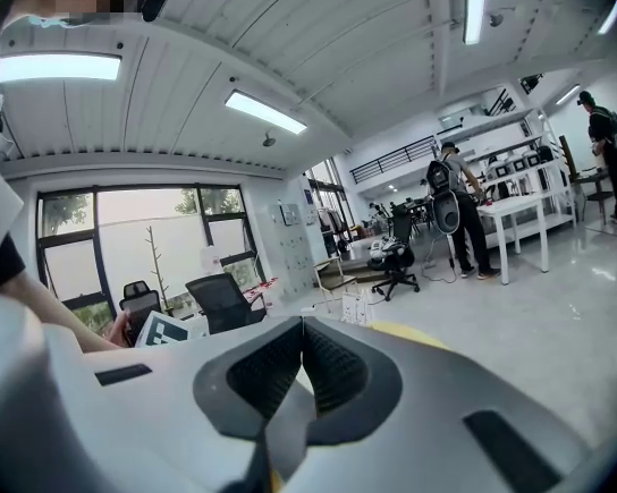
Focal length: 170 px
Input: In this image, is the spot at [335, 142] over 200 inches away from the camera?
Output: No
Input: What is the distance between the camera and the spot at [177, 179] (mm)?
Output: From the lens, the spot at [177, 179] is about 2422 millimeters away.
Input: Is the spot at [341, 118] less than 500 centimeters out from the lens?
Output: Yes
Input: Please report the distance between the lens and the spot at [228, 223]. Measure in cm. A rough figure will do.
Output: Seen from the camera, the spot at [228, 223] lies at a depth of 332 centimeters.
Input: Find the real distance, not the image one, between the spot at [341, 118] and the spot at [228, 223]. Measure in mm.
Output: The spot at [228, 223] lies at a distance from the spot at [341, 118] of about 3051 millimeters.
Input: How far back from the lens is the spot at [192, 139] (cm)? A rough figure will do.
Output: The camera sees the spot at [192, 139] at a depth of 202 centimeters.
